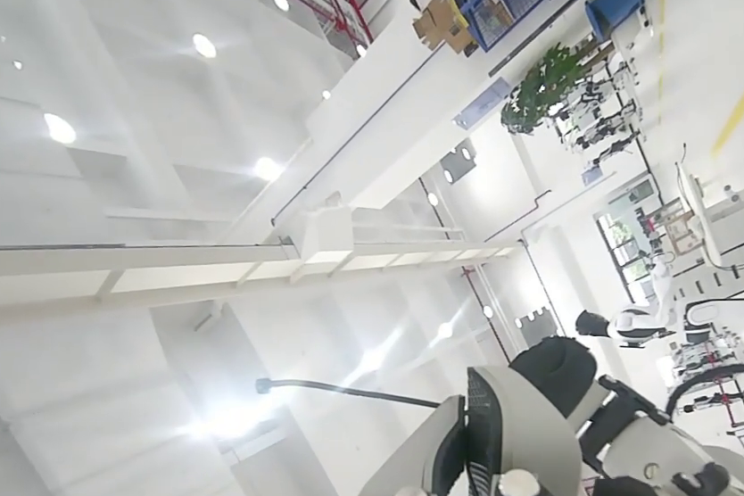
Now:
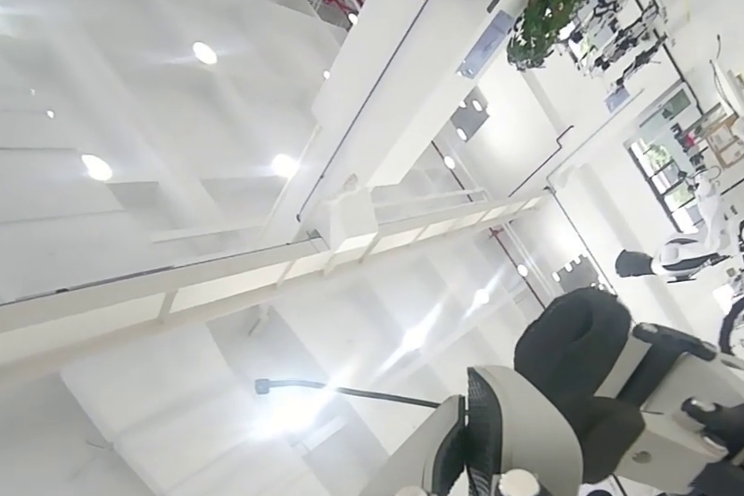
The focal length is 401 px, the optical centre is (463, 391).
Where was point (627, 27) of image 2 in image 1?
[608, 117]
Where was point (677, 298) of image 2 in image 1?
[625, 362]
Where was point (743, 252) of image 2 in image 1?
[687, 331]
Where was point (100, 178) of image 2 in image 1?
[61, 141]
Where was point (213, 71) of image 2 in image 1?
[210, 65]
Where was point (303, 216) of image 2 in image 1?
[278, 221]
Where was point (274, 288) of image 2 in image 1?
[233, 286]
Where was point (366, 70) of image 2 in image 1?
[366, 99]
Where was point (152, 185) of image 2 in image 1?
[119, 159]
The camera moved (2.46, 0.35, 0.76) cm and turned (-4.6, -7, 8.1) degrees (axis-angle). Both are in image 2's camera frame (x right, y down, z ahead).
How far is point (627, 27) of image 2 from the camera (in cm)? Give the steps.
In image 1: (608, 117)
Lens distortion: small
Corrected for the turn = (608, 117) rotated by (4.6, 7, -8.1) degrees = (630, 27)
Parallax in x = 630 - 627 = 3 px, too small to triangulate
Depth by eye ≈ 646.6 cm
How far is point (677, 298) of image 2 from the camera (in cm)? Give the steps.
In image 1: (625, 362)
Lens distortion: small
Corrected for the turn = (625, 362) rotated by (4.6, 7, -8.1) degrees = (679, 299)
Parallax in x = 679 - 677 = 2 px, too small to triangulate
Depth by eye ≈ 751.2 cm
